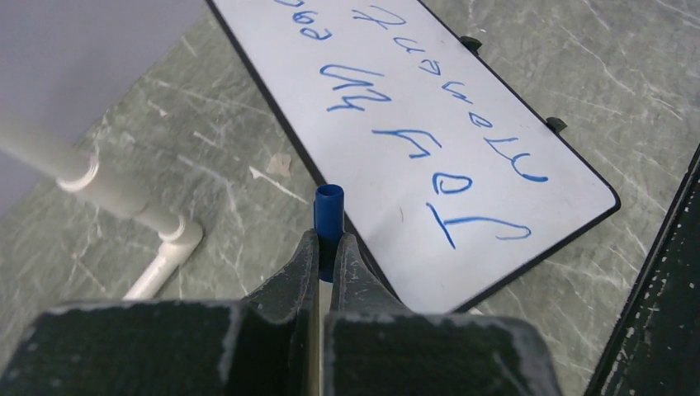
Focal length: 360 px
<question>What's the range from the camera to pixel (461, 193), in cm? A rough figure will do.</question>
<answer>That's 27 centimetres.</answer>
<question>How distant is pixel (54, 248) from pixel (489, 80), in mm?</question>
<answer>Best guess: 590 millimetres.</answer>
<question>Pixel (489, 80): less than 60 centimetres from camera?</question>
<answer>yes</answer>
